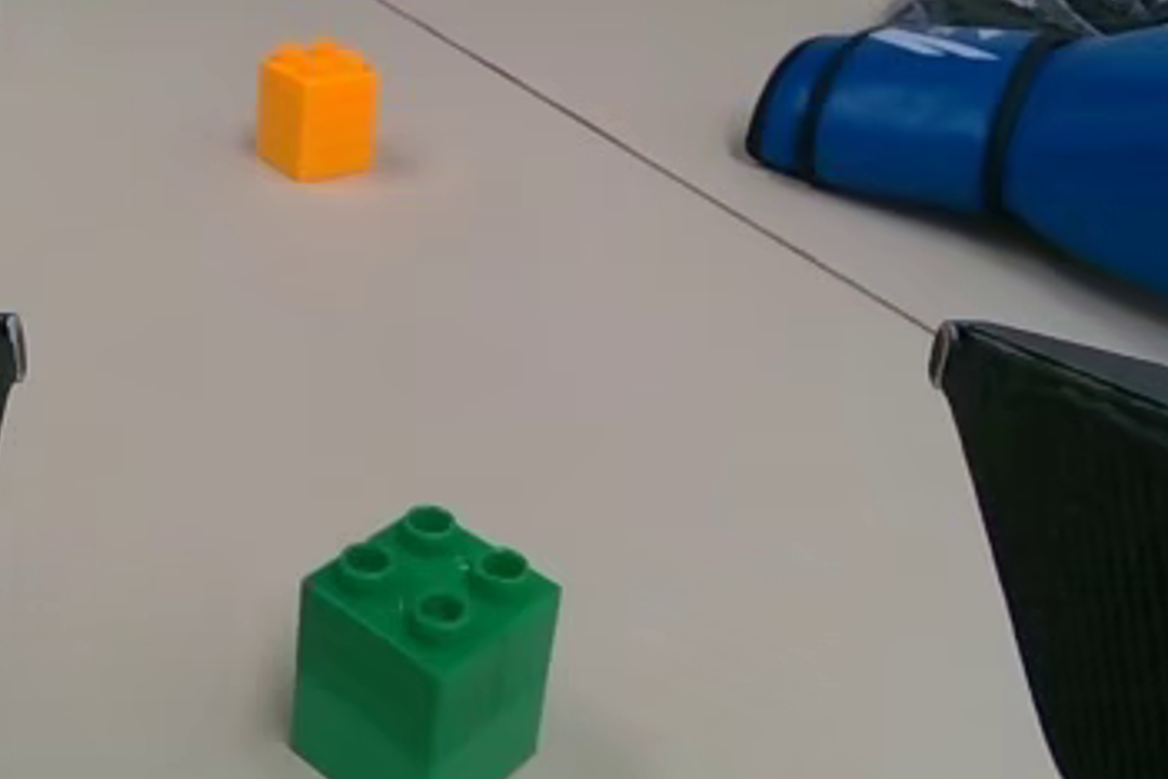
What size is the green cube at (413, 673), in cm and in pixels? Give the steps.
Real size ~ 5.0 cm
Opposite edges: (331, 778), (511, 551)
Size in pixels = sqrt((511 - 331)**2 + (778 - 551)**2) = 290 px
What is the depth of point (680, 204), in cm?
47.5
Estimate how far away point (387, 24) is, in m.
0.64
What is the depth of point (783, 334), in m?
0.39
